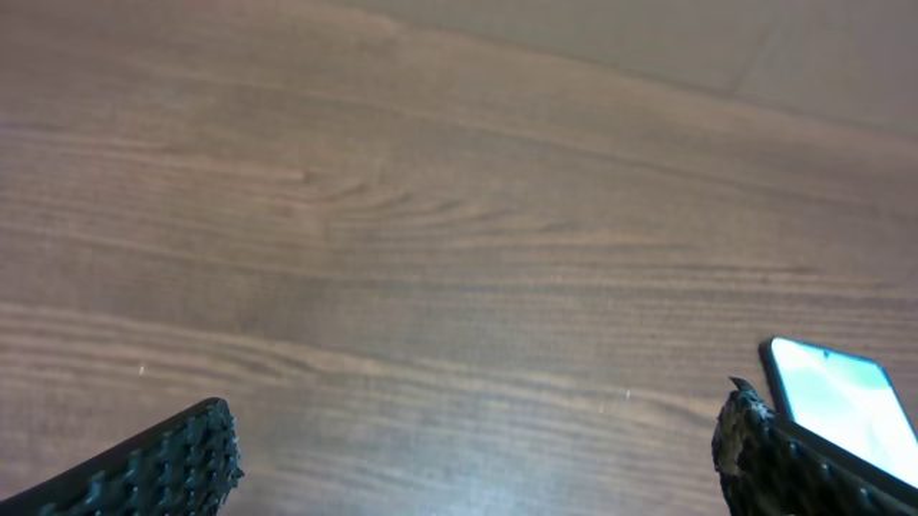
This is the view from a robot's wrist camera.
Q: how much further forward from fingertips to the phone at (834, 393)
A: I'd say 0.131 metres.
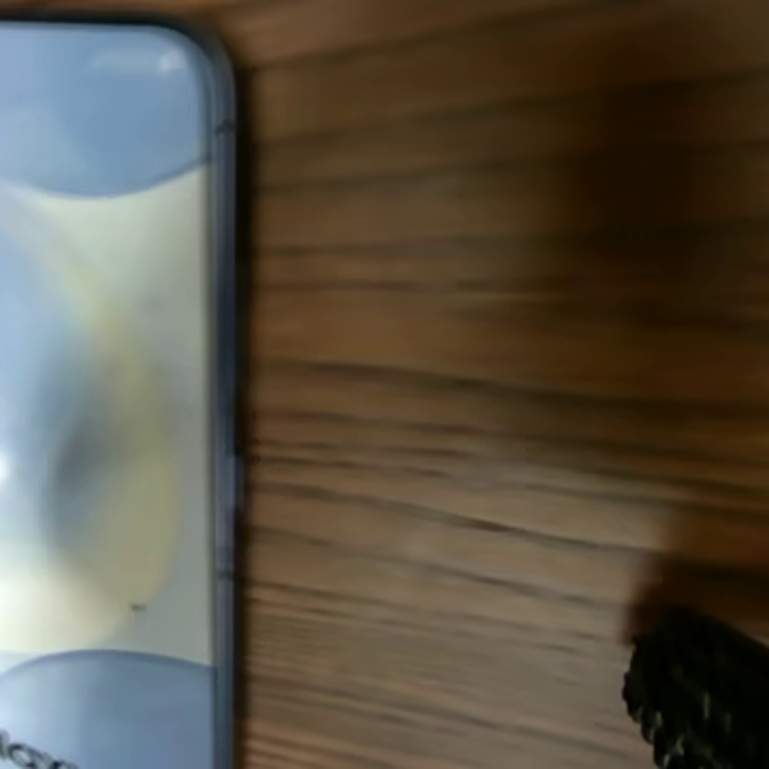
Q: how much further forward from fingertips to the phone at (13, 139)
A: I'd say 0.027 metres.
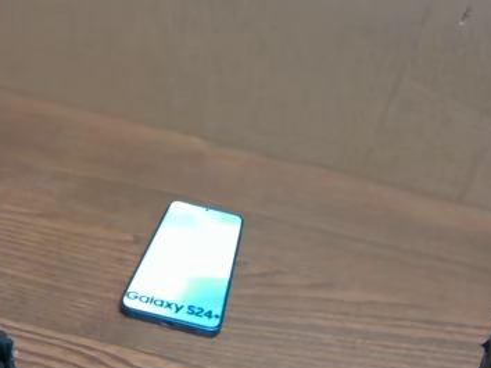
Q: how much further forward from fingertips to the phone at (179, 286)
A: I'd say 0.206 metres.
